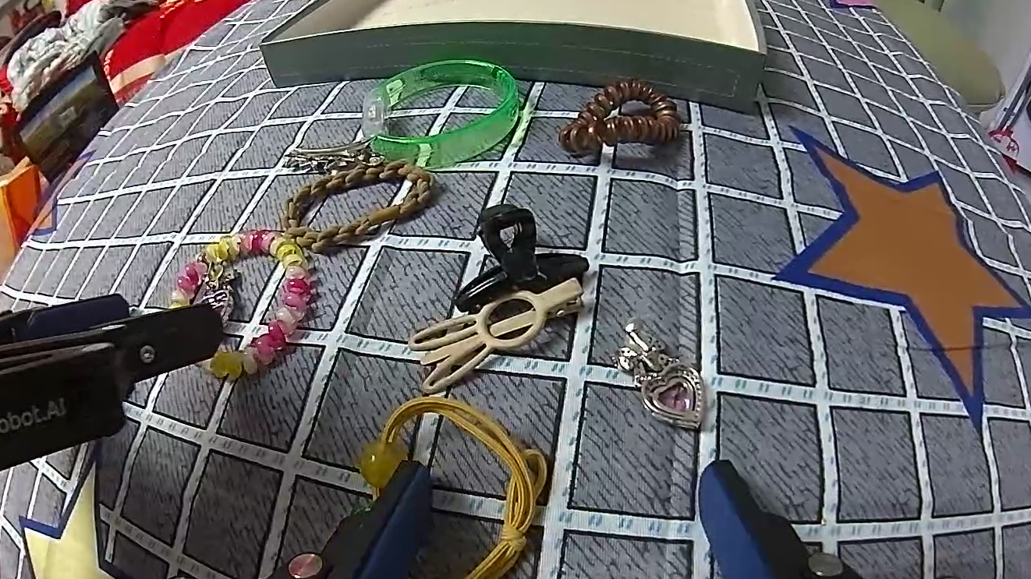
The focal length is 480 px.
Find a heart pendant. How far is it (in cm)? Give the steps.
Pixel: (669, 392)
Endpoints: (641, 396), (703, 396)
Span in the image = 703 − 641 = 62 px
Physical span ≈ 1.8 cm
Distance from the camera = focal length × physical span / span in the image = 480 × 1.8 / 62 = 13.9 cm
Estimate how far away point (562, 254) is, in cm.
15.6
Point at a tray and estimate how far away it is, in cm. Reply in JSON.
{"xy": [578, 12], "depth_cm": 26.5}
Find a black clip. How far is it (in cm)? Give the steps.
Pixel: (518, 254)
Endpoints: (498, 205), (523, 289)
Span in the image = √((523 − 498)² + (289 − 205)²) = 88 px
Physical span ≈ 2.7 cm
Distance from the camera = focal length × physical span / span in the image = 480 × 2.7 / 88 = 14.7 cm
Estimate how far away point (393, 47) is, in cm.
20.6
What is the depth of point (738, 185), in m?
0.180
